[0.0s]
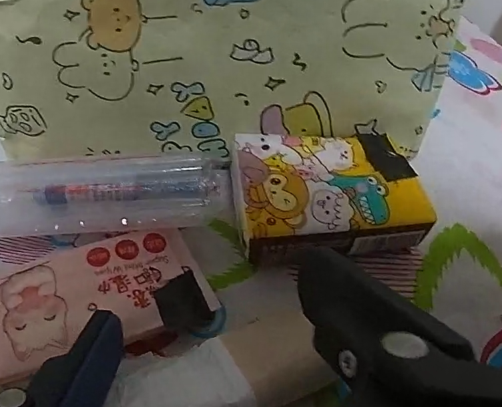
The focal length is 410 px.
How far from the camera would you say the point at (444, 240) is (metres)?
0.17 metres

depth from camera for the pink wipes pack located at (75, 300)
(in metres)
0.12 metres

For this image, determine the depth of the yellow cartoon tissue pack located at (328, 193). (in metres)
0.14 metres

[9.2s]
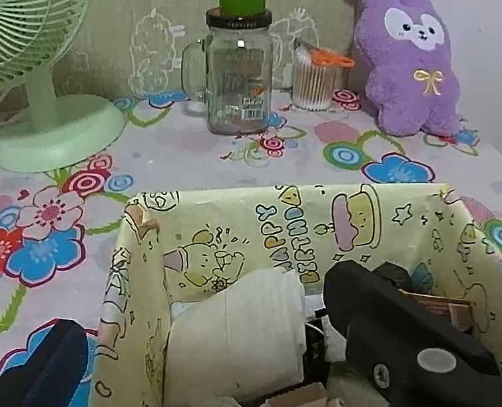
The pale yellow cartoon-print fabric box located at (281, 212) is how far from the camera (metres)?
0.23 metres

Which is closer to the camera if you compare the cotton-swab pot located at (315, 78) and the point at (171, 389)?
the point at (171, 389)

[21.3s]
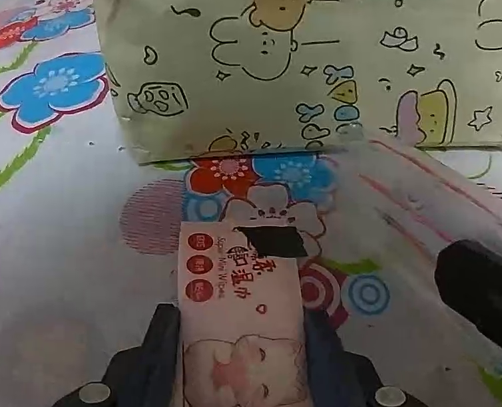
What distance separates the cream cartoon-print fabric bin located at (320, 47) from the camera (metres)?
0.14 metres

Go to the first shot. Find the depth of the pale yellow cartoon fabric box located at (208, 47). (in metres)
0.14 metres

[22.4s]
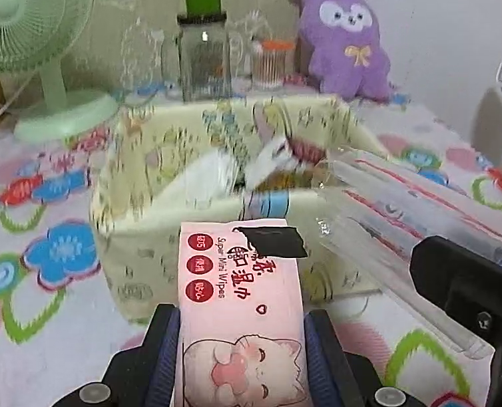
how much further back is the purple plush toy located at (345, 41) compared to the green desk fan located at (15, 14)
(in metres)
0.20 metres

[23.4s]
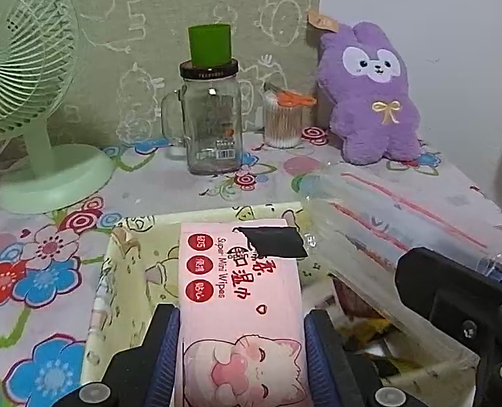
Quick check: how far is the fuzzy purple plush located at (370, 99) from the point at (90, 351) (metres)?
0.48 metres

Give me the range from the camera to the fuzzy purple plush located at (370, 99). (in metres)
0.53 metres

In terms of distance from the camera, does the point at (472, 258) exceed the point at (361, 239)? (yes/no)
no

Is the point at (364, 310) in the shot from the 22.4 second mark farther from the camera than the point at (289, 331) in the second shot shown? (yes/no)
yes

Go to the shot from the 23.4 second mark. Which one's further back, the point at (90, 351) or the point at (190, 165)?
the point at (190, 165)

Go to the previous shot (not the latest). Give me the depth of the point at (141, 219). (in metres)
0.22 metres

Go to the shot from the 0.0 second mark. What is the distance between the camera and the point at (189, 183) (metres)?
0.15 metres

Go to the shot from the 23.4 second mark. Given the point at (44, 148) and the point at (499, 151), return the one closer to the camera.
the point at (44, 148)

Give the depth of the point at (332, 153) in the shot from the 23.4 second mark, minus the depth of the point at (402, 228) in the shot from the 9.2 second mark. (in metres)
0.33 metres

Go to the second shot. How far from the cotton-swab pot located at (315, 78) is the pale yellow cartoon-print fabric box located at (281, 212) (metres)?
0.33 metres

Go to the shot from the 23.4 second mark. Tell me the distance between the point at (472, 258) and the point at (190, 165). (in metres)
0.44 metres

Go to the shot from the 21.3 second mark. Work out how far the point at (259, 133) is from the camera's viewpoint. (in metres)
0.17 metres

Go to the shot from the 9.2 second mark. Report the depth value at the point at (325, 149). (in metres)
0.46 metres

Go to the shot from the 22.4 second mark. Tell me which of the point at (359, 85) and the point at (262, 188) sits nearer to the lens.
the point at (262, 188)

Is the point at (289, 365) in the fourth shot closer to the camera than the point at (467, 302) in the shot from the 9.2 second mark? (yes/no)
yes

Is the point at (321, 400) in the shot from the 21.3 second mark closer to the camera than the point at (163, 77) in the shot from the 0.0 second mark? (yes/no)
yes

